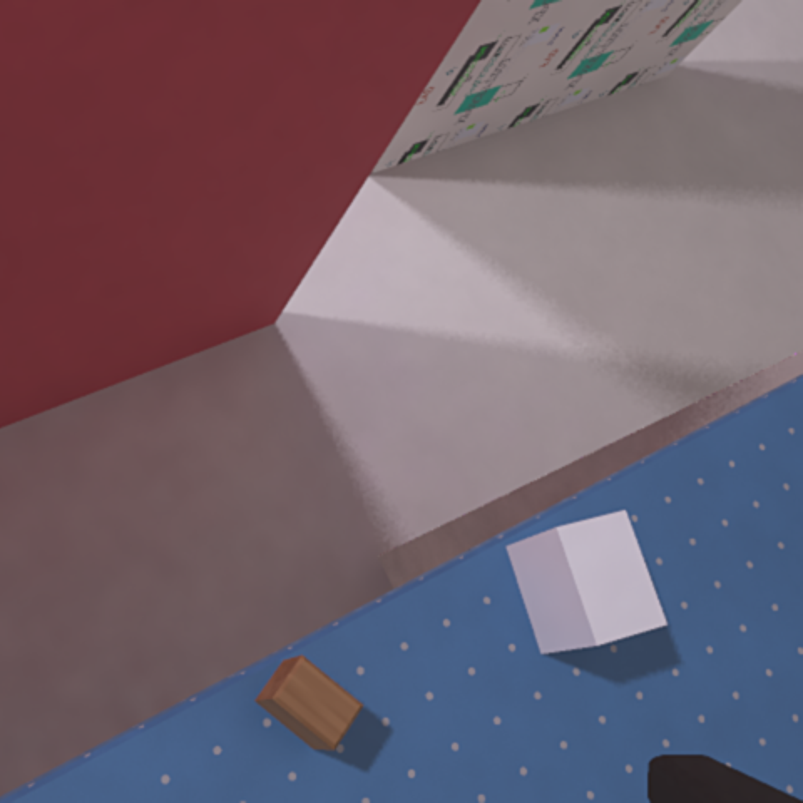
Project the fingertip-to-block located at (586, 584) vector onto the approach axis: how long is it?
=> 24 cm
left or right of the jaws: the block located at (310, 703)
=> right
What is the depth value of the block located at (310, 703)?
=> 32 cm
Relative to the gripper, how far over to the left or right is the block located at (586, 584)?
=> right by 11 cm
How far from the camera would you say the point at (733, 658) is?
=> 40 cm
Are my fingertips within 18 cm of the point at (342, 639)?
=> no
